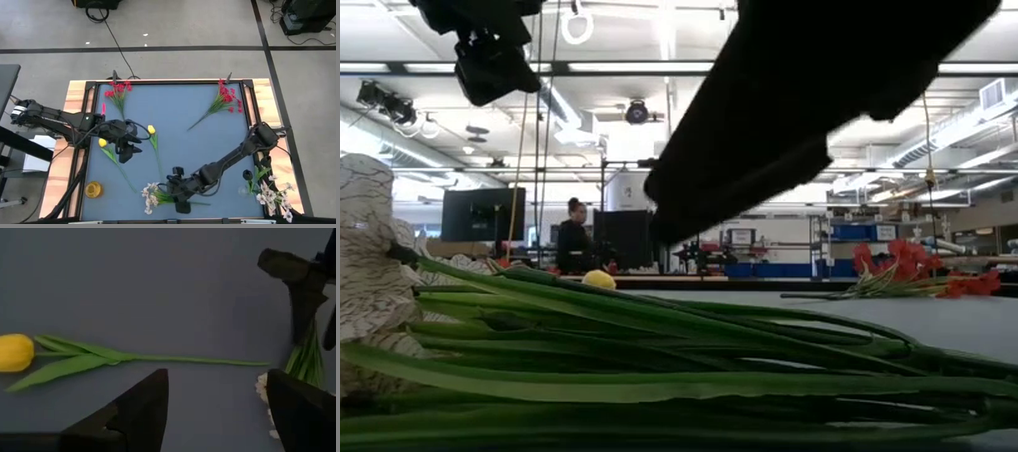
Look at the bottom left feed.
1. Lateral offset, tool tip to the yellow tulip at [1, 353]? [centimeters] A rough figure will do. Format: JSON Use signs: + is right.
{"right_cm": -18}
2. Is the gripper going to be short of the yellow tulip at [1, 353] even after moving 21 centimetres in the direction it points? Format: JSON
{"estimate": false}
